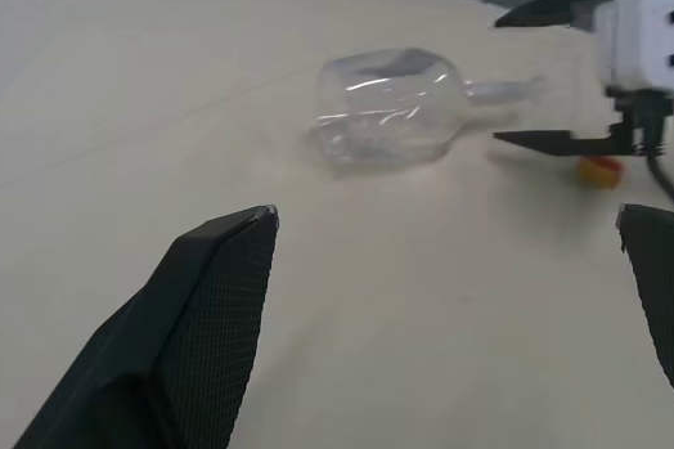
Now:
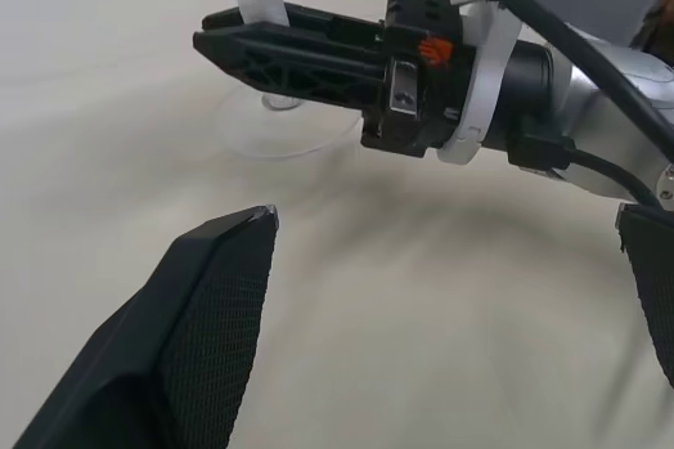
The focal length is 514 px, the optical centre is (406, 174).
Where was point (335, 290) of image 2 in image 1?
[396, 398]
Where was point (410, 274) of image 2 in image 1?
[474, 359]
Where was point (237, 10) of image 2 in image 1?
moved
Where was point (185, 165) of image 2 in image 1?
hidden
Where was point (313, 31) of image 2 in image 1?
moved
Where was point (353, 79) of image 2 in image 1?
moved
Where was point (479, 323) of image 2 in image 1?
[562, 406]
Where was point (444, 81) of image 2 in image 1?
moved
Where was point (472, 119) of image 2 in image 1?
moved
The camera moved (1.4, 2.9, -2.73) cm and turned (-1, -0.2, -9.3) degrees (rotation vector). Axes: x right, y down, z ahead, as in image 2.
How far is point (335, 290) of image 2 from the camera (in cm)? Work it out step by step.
In image 1: (396, 398)
Lens distortion: small
With the camera's turn undone = (396, 398) rotated by (1, 0.2, 9.3) degrees = (363, 383)
Parallax in y = 383 - 290 = 93 px
Pixels from centre = 383 - 174 = 209 px
Depth = (focal length * move down - pixels from centre * move ahead) / parallax = (514 * 2.9 - 209 * (-2.73)) / 93 = (1490.6 - (-570.57)) / 93 = 2061.17 / 93 = 22.2 cm
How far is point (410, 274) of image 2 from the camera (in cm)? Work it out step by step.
In image 1: (474, 359)
Lens distortion: small
With the camera's turn undone = (474, 359) rotated by (1, 0.2, 9.3) degrees = (445, 358)
Parallax in y = 358 - 274 = 84 px
Pixels from centre = 358 - 174 = 184 px
Depth = (focal length * move down - pixels from centre * move ahead) / parallax = (514 * 2.9 - 184 * (-2.73)) / 84 = (1490.6 - (-502.32)) / 84 = 1992.92 / 84 = 23.7 cm
